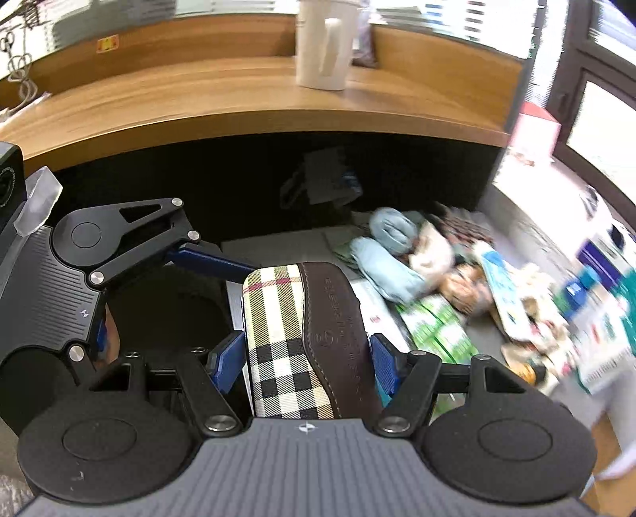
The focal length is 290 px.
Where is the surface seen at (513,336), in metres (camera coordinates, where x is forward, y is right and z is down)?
(0.277, 0.237, 0.082)

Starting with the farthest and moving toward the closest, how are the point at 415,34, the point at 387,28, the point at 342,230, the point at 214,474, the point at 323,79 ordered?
the point at 387,28, the point at 415,34, the point at 342,230, the point at 323,79, the point at 214,474

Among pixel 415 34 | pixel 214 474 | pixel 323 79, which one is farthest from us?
pixel 415 34

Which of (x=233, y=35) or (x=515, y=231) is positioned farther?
(x=233, y=35)

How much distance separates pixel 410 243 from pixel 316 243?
132mm

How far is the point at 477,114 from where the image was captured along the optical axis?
433 millimetres

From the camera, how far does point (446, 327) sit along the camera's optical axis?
1.018 feet

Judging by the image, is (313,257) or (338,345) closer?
(338,345)

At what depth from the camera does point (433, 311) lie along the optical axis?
325 mm

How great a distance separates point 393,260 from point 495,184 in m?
0.348

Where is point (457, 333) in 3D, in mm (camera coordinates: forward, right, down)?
(306, 172, 79)

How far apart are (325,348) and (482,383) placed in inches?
2.65

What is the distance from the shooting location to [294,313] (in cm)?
13.0

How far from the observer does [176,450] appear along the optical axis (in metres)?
0.046

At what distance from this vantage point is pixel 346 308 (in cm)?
14.5

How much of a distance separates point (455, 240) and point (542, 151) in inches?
15.01

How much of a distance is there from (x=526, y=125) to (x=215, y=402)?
658 mm

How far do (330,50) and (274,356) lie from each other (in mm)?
375

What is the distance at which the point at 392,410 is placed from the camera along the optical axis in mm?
62

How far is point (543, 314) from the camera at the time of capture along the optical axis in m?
0.294

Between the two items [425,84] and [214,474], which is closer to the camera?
[214,474]

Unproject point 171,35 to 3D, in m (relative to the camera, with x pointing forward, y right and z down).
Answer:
(0.545, -0.371, -0.619)

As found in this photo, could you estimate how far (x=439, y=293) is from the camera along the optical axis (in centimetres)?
35.0
